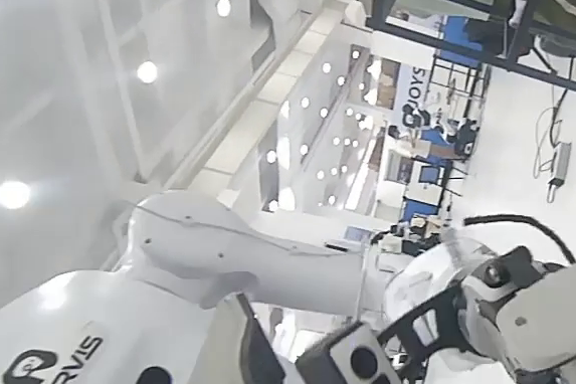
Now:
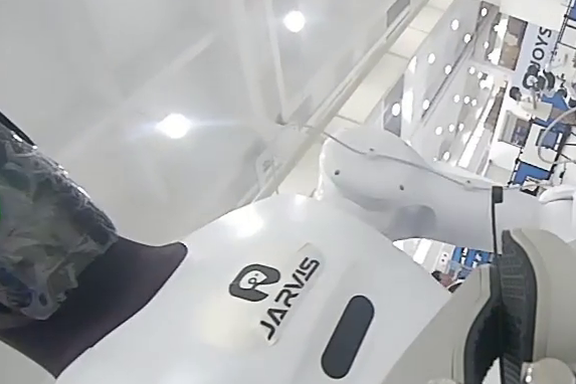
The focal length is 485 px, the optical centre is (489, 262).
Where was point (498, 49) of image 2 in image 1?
[374, 90]
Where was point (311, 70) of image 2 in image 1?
[173, 121]
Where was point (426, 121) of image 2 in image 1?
[306, 166]
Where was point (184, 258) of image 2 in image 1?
out of view
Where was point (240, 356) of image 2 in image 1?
out of view
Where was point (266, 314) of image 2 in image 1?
out of view
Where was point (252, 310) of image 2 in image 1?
out of view
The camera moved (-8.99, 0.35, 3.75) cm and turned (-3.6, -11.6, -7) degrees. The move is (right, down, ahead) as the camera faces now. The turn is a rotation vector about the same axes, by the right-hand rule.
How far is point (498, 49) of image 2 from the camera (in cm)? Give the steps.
In image 1: (374, 90)
Lens distortion: small
With the camera's turn undone = (374, 90) rotated by (3.6, 11.6, 7) degrees = (496, 52)
Parallax in y = 52 - 49 = 3 px, too small to triangulate
Estimated depth ≈ 650.9 cm
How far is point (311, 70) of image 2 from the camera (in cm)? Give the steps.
In image 1: (173, 121)
Lens distortion: too large to triangulate
Estimated depth ≈ 515.6 cm
